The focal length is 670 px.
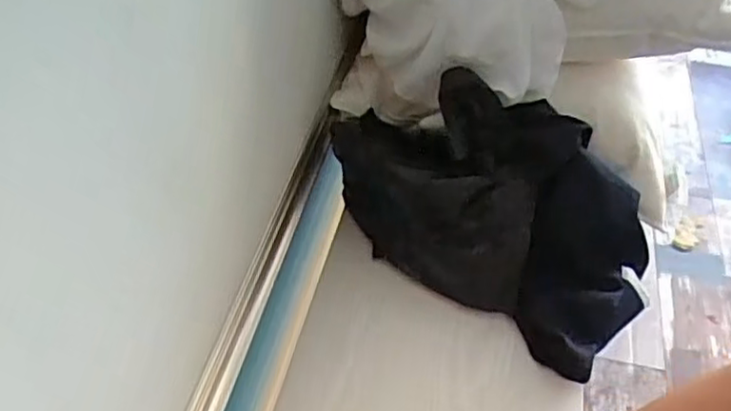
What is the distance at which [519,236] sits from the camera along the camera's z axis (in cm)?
66.3

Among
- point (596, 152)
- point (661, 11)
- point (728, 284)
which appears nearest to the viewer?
point (661, 11)

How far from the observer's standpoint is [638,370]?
1.463 meters

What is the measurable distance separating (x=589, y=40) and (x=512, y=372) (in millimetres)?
346

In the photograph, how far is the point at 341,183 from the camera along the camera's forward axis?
2.615 feet

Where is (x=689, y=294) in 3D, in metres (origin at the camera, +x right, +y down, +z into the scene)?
(0.757, 0.208, 1.565)

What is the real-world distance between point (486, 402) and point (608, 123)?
1.065ft

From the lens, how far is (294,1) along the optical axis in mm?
740

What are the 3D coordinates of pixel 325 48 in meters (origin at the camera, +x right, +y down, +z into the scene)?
(-0.044, -0.174, 0.745)

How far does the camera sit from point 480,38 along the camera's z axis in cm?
65.3

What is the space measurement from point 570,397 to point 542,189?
0.202 m

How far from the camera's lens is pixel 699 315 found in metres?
1.550

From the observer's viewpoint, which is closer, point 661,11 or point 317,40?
point 661,11

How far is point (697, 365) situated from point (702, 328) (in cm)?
10.8

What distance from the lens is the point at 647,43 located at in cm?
69.7

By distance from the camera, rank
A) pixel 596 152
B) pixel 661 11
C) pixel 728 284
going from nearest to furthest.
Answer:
pixel 661 11, pixel 596 152, pixel 728 284

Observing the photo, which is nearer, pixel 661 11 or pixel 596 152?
pixel 661 11

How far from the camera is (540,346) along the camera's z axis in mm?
670

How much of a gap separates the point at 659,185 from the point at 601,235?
0.129 meters

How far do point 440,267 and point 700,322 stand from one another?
3.683ft

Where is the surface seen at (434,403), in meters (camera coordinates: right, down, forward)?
(0.067, 0.192, 0.648)

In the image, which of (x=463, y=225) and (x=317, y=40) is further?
(x=317, y=40)

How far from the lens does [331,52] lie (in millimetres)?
745
